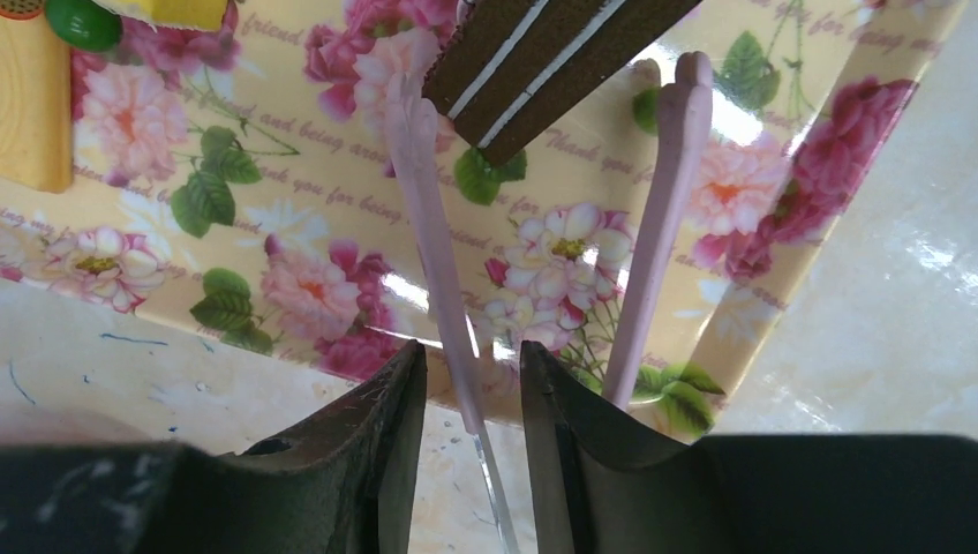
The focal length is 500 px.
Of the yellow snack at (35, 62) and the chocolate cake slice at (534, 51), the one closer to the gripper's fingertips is the chocolate cake slice.
